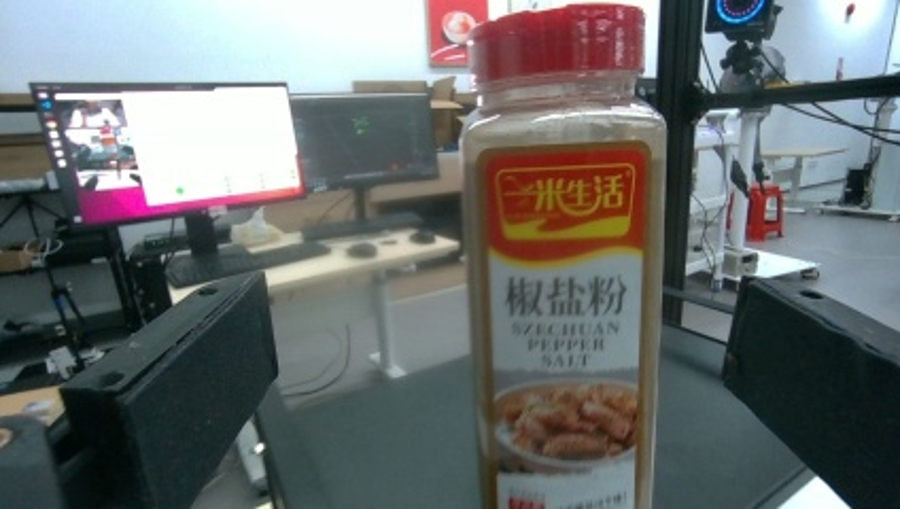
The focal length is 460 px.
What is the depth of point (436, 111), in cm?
279.7
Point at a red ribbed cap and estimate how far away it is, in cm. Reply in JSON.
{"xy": [582, 37], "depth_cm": 14.4}
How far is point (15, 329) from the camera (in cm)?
224.0
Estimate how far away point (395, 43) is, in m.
3.012
